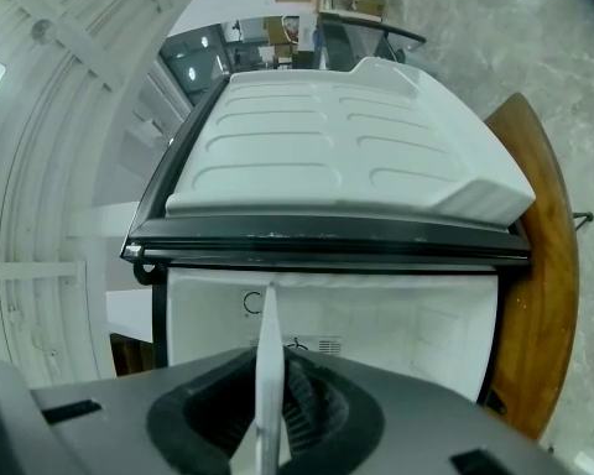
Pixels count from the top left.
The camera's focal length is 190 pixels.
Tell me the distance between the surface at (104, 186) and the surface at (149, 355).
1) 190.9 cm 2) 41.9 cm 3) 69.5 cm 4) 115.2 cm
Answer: 1
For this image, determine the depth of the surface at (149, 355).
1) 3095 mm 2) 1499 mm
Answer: 2
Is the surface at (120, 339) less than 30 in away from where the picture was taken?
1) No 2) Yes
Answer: 1
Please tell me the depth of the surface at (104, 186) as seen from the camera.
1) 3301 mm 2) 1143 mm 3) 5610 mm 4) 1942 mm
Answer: 2
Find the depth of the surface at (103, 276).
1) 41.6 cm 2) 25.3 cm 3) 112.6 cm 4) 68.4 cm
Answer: 3
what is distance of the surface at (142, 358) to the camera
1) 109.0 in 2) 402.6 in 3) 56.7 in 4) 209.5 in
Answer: 3
